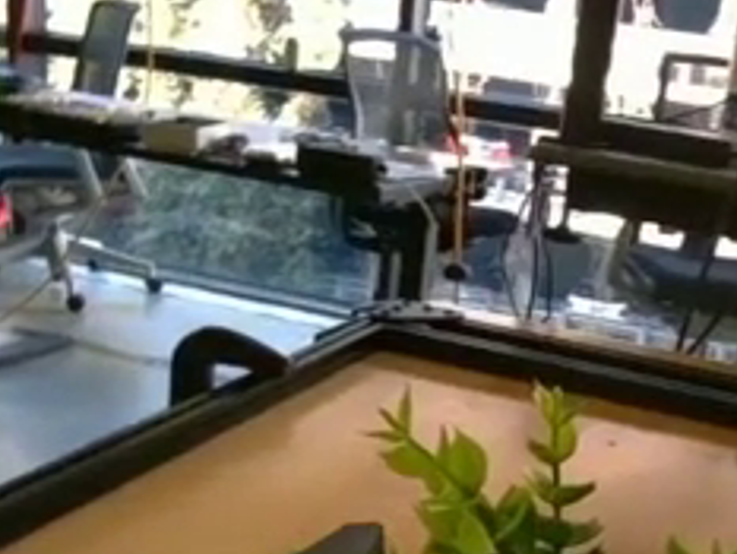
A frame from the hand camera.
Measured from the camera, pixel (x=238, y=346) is 0.73 m away.
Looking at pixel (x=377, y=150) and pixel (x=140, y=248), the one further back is pixel (x=140, y=248).
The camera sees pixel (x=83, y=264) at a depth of 4.43 m.
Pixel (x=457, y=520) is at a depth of 0.20 m.
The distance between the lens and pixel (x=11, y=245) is 4.44 m.
